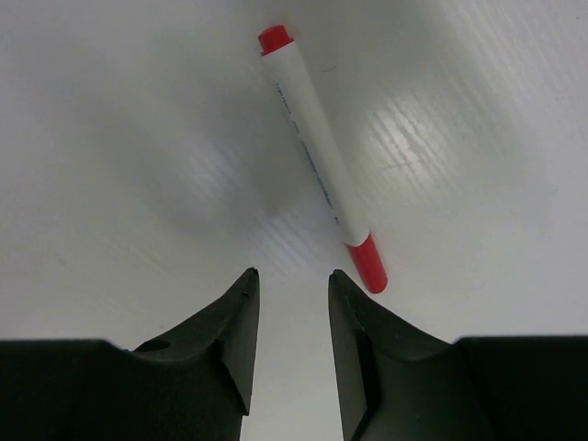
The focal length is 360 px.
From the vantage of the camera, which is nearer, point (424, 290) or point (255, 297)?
point (255, 297)

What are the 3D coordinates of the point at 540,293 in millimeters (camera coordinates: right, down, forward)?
(121, 34, 180)

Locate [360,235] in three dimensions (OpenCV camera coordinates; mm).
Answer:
(26, 5, 160)

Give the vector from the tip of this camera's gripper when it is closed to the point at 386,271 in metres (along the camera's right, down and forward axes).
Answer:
(0.045, 0.001, 0.030)

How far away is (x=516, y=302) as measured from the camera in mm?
184

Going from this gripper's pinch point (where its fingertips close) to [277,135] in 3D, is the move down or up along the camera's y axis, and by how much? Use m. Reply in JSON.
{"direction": "up", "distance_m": 0.058}

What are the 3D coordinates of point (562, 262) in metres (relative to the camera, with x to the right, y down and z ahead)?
(0.125, 0.018, 0.170)

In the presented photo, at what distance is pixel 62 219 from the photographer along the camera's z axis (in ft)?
0.575

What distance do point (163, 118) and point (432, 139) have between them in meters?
0.110

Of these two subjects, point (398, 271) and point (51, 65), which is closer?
point (51, 65)

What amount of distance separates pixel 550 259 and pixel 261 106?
15.1 centimetres

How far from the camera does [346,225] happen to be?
0.519 feet

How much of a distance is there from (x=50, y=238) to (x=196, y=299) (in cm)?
7.9

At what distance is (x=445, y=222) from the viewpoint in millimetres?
164

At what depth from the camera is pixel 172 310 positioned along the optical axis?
201 mm

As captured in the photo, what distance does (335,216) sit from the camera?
6.23 inches

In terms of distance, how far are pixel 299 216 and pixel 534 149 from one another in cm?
10.1

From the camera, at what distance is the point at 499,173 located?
15.1 cm

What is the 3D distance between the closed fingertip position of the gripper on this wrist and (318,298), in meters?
0.046

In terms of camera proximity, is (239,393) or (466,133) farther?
(466,133)

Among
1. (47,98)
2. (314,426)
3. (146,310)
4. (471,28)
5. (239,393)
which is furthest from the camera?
(314,426)

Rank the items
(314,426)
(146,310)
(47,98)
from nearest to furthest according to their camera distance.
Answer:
1. (47,98)
2. (146,310)
3. (314,426)

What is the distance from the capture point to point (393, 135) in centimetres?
14.6

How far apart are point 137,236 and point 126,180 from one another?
3.0cm

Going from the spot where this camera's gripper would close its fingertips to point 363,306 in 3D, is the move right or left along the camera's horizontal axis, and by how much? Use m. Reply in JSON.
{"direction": "right", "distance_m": 0.020}

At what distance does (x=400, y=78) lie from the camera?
0.135 meters

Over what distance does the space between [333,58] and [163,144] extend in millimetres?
78
